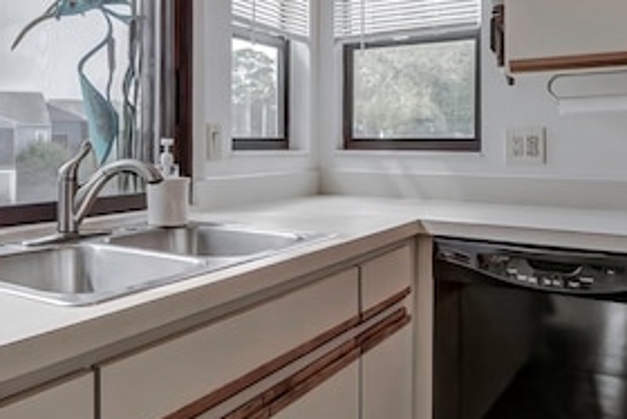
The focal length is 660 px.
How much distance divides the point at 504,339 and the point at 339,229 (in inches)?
21.6

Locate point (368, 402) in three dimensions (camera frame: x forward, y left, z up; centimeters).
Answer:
(174, -12, -46)

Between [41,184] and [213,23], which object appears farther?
[213,23]

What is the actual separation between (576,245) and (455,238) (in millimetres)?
292

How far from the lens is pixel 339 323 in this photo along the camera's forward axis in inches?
61.6

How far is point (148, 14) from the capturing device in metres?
1.97

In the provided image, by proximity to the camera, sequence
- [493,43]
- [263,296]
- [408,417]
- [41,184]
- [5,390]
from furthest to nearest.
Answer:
1. [493,43]
2. [408,417]
3. [41,184]
4. [263,296]
5. [5,390]

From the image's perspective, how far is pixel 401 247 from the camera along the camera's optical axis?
1.94m

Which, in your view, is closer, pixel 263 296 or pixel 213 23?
pixel 263 296

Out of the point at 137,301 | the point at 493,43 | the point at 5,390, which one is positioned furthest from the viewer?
the point at 493,43

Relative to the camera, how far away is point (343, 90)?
2.86m

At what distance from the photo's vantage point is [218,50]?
220 centimetres

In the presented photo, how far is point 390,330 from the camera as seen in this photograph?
1.86 meters

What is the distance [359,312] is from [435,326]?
43 cm

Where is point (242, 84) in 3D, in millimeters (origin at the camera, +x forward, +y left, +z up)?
(2478, 275, 481)

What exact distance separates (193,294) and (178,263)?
0.33 m

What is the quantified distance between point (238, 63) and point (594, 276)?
4.38ft

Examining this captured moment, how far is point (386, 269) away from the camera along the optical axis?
183 cm

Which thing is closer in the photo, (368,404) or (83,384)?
(83,384)

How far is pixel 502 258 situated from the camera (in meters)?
1.91

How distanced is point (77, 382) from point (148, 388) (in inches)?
5.9

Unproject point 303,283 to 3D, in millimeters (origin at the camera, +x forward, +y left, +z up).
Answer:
(1414, 31, -149)

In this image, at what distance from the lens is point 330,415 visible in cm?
153
